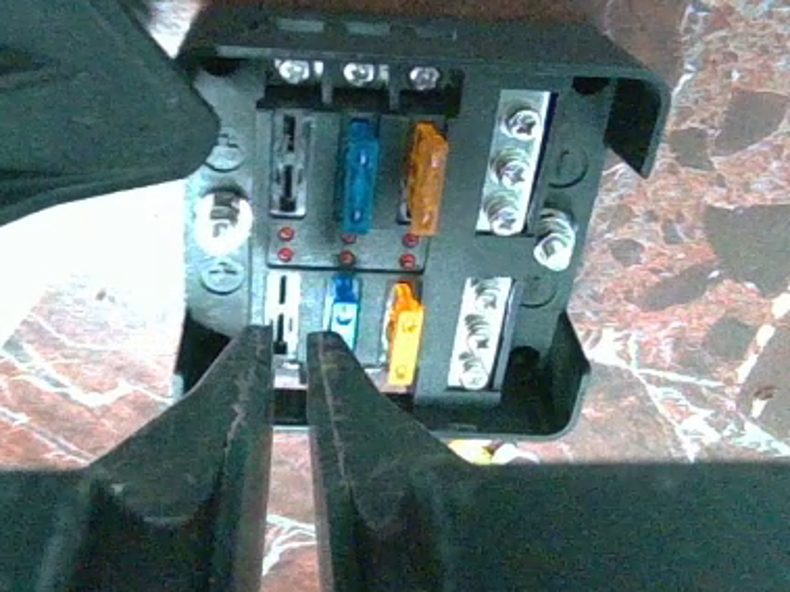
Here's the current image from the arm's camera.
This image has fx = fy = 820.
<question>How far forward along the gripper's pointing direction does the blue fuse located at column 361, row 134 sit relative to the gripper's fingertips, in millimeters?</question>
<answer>29 mm in the pointing direction.</answer>
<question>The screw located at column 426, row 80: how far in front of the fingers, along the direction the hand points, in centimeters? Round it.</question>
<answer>It's 4 cm.</answer>
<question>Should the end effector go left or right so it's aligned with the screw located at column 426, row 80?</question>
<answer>Should be right.</answer>
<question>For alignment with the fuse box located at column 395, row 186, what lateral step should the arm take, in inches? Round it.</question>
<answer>Roughly 1 in right.</answer>
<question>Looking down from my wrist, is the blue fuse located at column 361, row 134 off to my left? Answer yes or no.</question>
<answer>No.</answer>
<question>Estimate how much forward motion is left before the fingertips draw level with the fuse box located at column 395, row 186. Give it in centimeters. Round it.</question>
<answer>3 cm.</answer>
